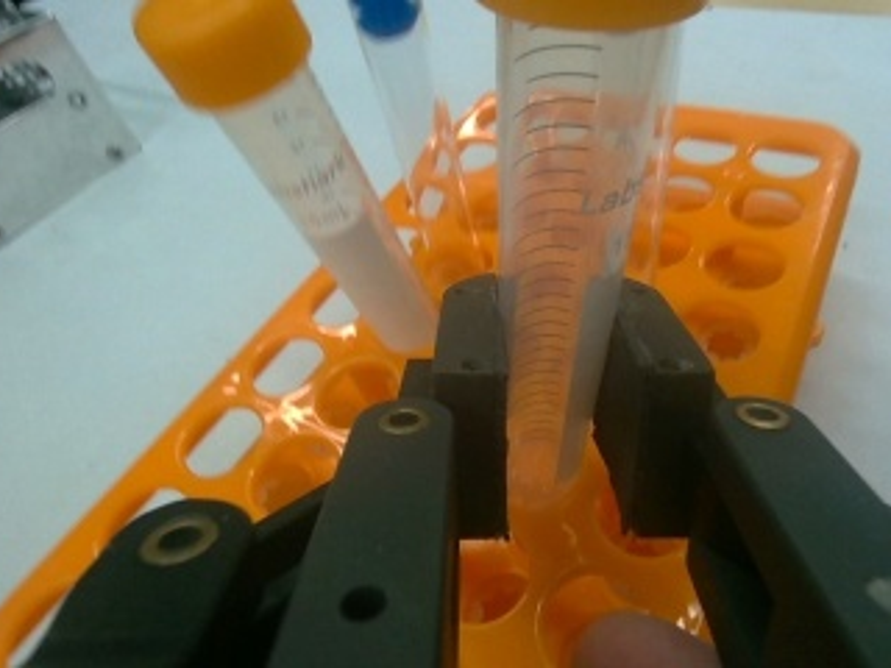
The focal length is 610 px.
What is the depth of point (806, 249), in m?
0.143
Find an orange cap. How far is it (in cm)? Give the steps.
Pixel: (226, 48)
Edges: (148, 54), (304, 54)
Size in pixels = 304 - 148 = 156 px
Physical size: about 2.0 cm
Depth = focal length * physical size / size in pixels = 610 * 2.0 / 156 = 7.8 cm
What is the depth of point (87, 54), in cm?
44.2
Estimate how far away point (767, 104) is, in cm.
26.8
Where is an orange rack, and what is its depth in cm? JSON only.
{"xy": [761, 171], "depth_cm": 16.5}
